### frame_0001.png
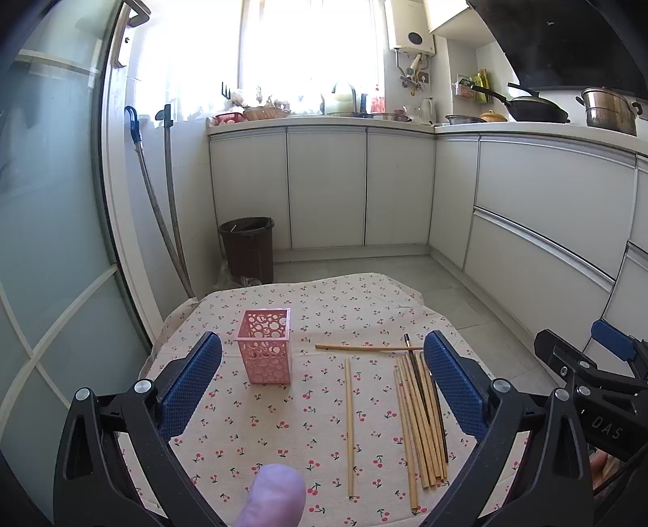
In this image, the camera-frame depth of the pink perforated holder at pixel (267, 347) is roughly 32.5cm.
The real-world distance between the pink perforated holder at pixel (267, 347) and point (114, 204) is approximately 37.4cm.
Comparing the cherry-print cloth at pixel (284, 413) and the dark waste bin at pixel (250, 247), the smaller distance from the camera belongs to the cherry-print cloth.
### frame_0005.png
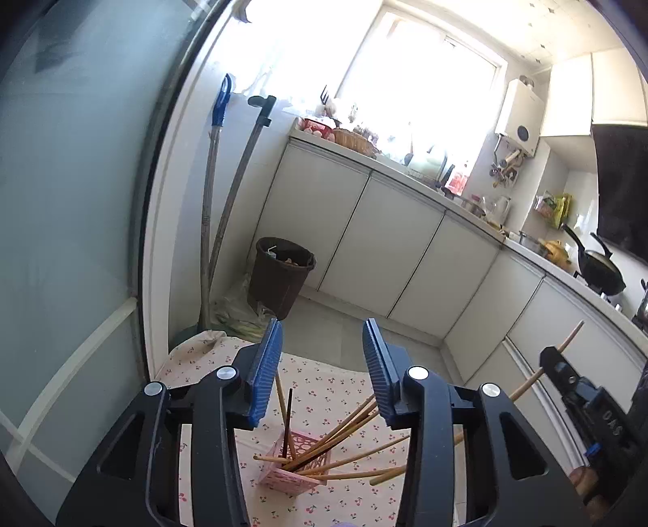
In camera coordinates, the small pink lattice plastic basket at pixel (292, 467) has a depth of 27.1cm.
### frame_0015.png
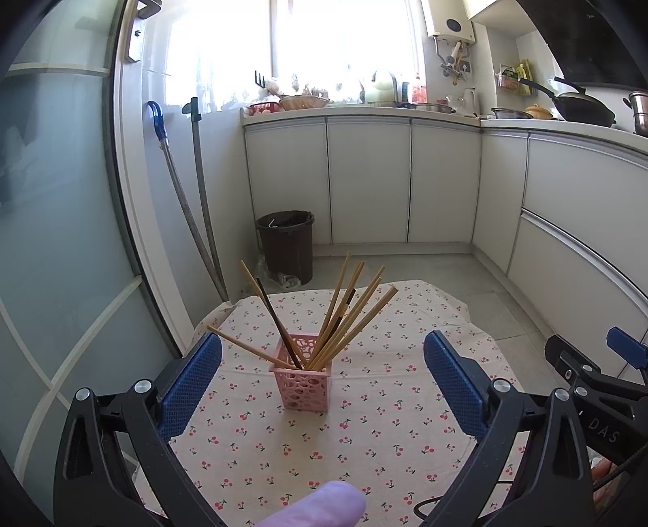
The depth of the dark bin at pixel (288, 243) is 101.5cm.
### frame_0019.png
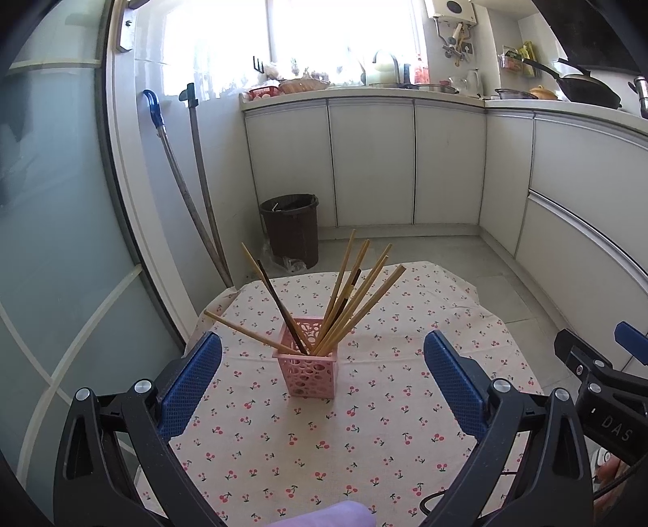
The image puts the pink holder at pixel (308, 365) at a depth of 28.5cm.
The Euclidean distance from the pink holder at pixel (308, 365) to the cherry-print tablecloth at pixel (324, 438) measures 10.9cm.
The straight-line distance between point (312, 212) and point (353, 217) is 30.9cm.
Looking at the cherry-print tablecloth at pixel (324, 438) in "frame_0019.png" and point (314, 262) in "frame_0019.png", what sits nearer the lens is the cherry-print tablecloth at pixel (324, 438) in "frame_0019.png".
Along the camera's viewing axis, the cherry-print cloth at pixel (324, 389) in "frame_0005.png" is 50.1cm out.
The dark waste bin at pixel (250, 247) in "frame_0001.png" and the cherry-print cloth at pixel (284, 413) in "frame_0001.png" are 82.0cm apart.
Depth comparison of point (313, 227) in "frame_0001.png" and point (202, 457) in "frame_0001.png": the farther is point (313, 227) in "frame_0001.png".
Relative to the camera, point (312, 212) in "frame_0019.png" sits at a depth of 102.4cm.
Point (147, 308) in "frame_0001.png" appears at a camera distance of 42.7cm.
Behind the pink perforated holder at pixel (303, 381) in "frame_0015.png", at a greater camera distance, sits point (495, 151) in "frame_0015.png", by 59.5cm.
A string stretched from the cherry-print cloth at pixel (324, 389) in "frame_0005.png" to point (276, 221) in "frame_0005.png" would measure 85.8cm.
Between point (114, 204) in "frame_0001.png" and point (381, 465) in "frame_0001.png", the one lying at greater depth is point (114, 204) in "frame_0001.png".
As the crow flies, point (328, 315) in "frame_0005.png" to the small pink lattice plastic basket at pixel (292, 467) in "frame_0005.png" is 101.7cm.
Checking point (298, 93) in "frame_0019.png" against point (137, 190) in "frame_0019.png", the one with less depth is point (137, 190) in "frame_0019.png".
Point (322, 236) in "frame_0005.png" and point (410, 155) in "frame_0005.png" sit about 88.8cm from each other.
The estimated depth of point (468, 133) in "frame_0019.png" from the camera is 96.6cm.
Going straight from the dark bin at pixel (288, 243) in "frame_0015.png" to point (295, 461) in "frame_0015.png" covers 84.3cm.
